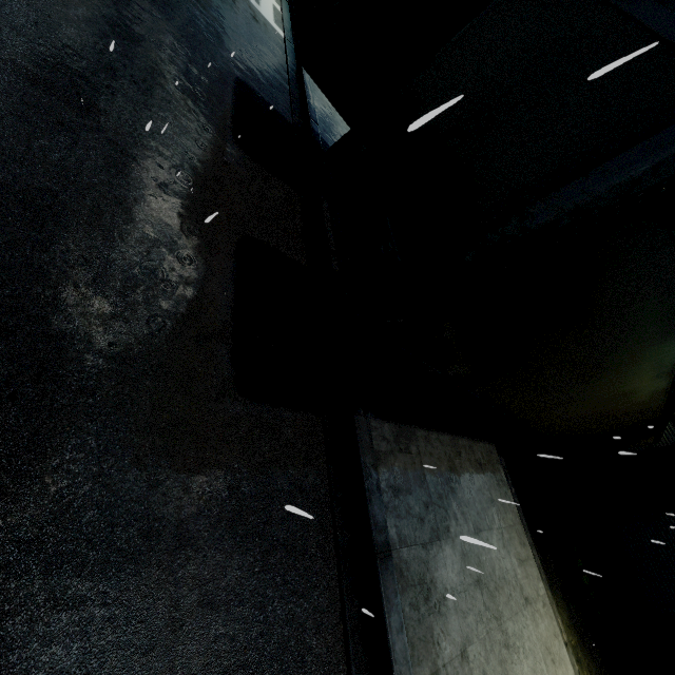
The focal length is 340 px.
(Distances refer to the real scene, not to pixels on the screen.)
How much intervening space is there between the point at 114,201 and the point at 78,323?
167 centimetres

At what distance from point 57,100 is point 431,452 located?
7265 mm

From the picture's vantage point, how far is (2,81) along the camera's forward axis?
356cm

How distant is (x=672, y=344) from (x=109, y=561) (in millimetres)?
6425

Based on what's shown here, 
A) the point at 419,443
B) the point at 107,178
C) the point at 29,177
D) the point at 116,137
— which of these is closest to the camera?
the point at 29,177

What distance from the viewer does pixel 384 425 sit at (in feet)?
17.7

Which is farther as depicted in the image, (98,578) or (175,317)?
(175,317)

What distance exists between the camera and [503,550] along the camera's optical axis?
644cm

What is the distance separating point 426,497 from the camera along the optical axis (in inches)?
211

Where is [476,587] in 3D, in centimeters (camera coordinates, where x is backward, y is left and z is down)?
(-526, -216, 391)

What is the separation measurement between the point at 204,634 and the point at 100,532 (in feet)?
3.90

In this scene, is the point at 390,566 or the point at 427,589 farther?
the point at 427,589

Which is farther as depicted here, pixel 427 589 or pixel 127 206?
pixel 427 589

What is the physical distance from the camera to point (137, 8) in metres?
5.96

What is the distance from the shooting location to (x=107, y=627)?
2359 millimetres

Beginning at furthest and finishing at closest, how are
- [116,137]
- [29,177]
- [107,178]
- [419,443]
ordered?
[419,443]
[116,137]
[107,178]
[29,177]

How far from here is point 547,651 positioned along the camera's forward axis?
599cm

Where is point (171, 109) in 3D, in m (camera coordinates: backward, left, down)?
(-5.41, 2.66, -3.66)

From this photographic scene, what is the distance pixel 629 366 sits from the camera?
15.8ft

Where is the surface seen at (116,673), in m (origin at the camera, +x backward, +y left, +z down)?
(-2.30, 1.50, 2.29)

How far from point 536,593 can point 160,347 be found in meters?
8.18

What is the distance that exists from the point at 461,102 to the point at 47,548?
4.77 m

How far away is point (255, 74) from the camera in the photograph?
27.8 ft
